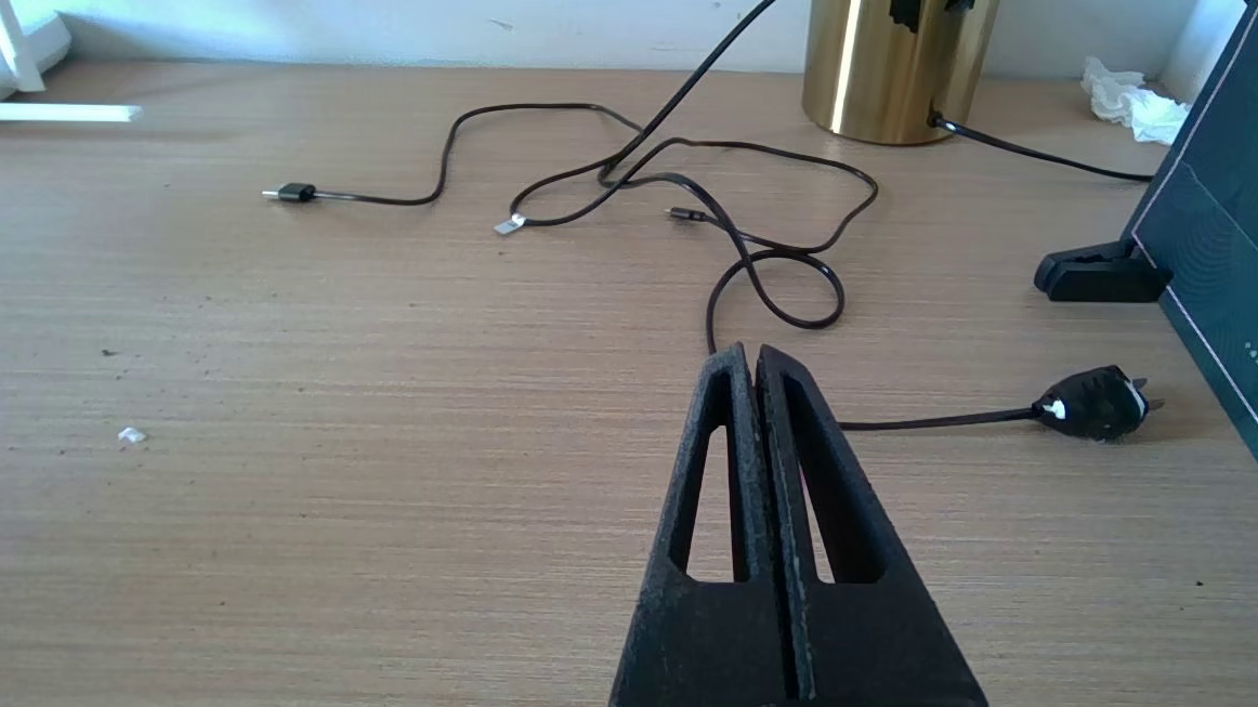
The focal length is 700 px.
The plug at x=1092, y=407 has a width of 4.4 cm.
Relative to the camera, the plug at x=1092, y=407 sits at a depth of 30.8 cm.
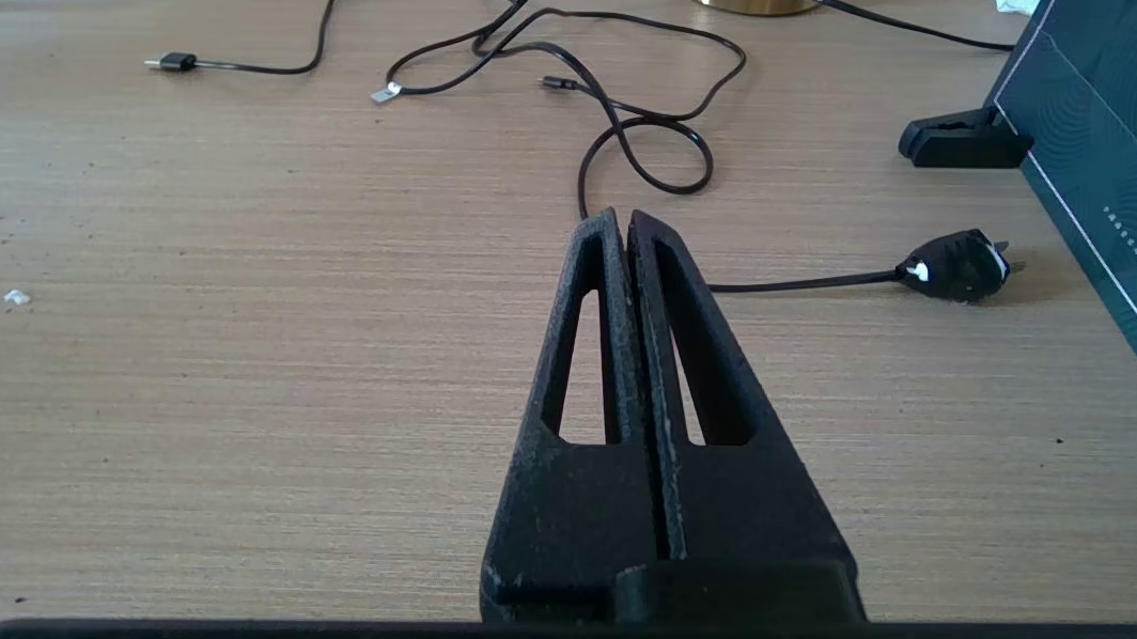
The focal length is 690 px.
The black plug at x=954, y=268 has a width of 3.1 cm.
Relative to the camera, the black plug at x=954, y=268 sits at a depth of 31.3 cm.
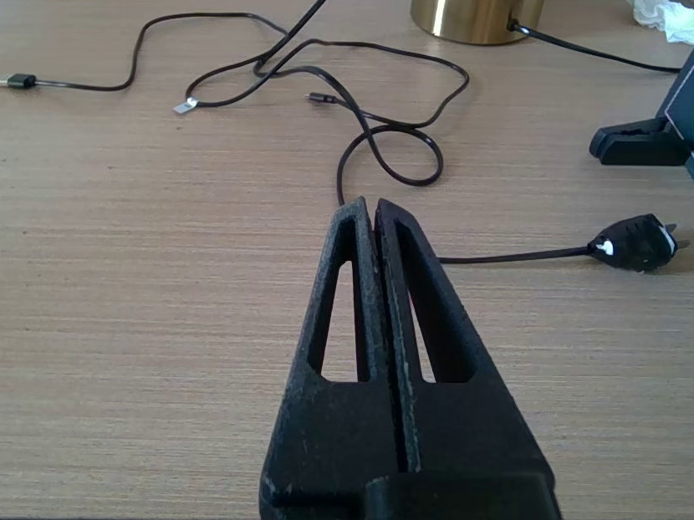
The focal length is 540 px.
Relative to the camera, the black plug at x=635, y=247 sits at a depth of 30.9 cm.
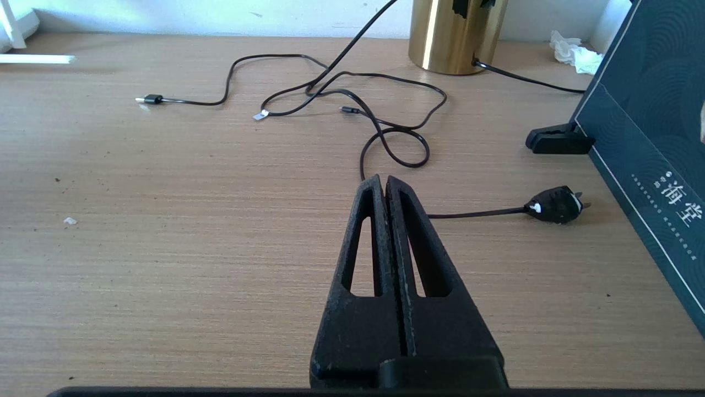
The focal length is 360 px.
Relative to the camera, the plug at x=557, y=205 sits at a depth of 31.2 cm.
